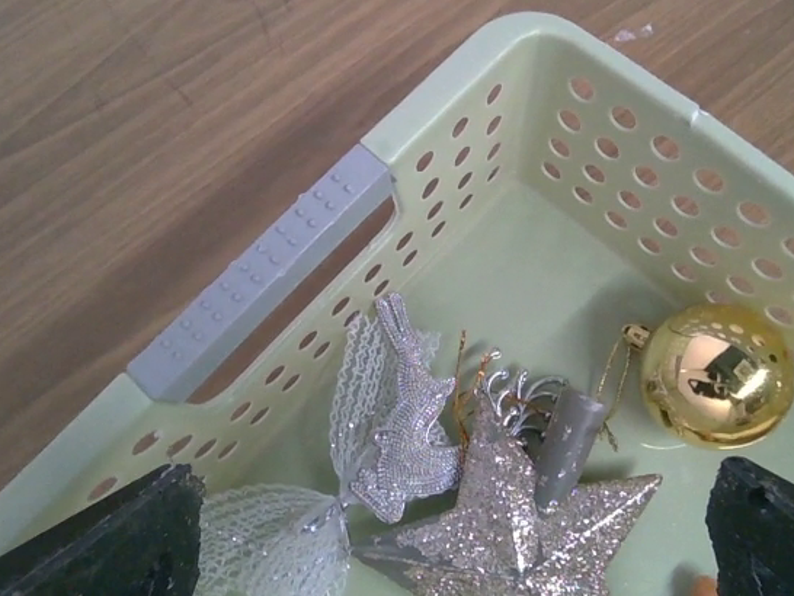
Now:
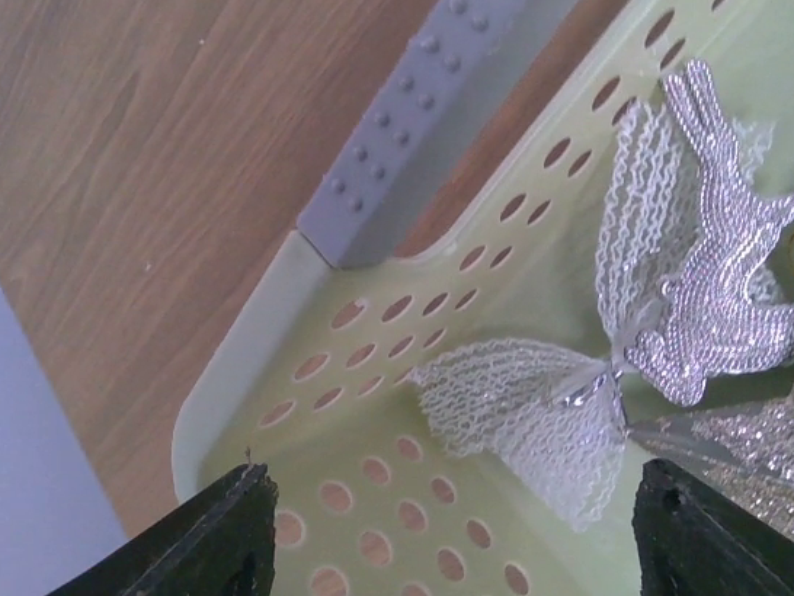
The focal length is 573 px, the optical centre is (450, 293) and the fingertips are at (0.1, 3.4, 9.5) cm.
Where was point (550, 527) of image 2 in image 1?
out of view
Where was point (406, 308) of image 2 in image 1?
[186, 447]
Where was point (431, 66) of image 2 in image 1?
[243, 278]
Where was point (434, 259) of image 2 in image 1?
[214, 407]
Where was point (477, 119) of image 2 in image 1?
[265, 312]
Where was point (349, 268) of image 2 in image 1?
[162, 401]
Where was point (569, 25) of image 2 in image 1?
[322, 266]
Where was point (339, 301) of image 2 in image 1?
[143, 430]
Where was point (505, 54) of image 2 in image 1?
[287, 278]
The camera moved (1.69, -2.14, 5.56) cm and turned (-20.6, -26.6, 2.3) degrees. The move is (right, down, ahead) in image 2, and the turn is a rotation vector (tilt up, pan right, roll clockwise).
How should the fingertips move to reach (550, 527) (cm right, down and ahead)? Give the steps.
In image 1: out of view, so can't triangulate
Depth by eye: about 15.6 cm
Right of the camera = (x - centre x) * depth / focal length = (550 - 450) * 15.6 / 573 = 2.7 cm
Down from the camera = (y - centre y) * depth / focal length = (527 - 293) * 15.6 / 573 = 6.4 cm
Offset = (right, down, depth) - fingertips = (2.7, 6.4, 15.6) - (0.1, 3.4, 9.5) = (2.6, 3.0, 6.1) cm
Between the fingers? no
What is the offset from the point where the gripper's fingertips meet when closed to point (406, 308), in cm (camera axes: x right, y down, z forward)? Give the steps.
In image 1: (186, 447)
Lens distortion: small
With the camera's turn undone = (186, 447) rotated by (20.6, 26.6, -2.3) degrees = (476, 234)
Parallax in y = 234 - 308 = -74 px
Pixels from centre = 234 - 293 = -59 px
Depth = (focal length * move down - pixels from centre * move ahead) / parallax = (573 * (-2.14) - (-59) * 5.56) / (-74) = (-1226.22 - (-328.04)) / (-74) = -898.18 / (-74) = 12.1 cm
Right of the camera = (x - centre x) * depth / focal length = (406 - 450) * 12.1 / 573 = -0.9 cm
Down from the camera = (y - centre y) * depth / focal length = (308 - 293) * 12.1 / 573 = 0.3 cm
Offset = (right, down, depth) - fingertips = (-0.9, 0.3, 12.1) - (0.1, 3.4, 9.5) = (-1.0, -3.1, 2.6) cm
Between the fingers? no
